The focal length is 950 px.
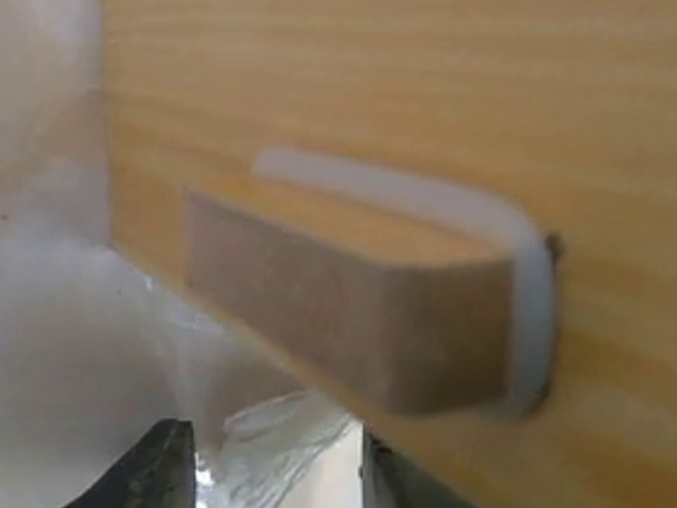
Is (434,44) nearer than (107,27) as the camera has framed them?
Yes

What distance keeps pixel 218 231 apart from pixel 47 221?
66mm

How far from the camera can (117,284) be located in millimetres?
139

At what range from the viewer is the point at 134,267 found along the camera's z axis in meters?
0.14

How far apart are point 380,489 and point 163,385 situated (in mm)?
47

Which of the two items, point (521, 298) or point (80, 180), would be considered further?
point (80, 180)

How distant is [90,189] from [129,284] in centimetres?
1.5

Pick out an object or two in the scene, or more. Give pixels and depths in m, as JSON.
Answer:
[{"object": "little wooden block", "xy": [354, 301], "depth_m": 0.056}]

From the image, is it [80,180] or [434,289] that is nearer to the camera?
[434,289]

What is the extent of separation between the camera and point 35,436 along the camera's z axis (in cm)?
13.7

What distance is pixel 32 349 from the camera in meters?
0.13

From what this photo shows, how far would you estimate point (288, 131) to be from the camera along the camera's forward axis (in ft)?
0.27

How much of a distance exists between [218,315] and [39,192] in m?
0.06

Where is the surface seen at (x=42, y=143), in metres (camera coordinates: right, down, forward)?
(-0.041, -0.015, 0.129)

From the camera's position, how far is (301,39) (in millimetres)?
79

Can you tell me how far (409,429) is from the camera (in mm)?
69

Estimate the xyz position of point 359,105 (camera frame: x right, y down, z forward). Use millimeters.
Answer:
(1, -11, 72)

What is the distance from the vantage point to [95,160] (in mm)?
134
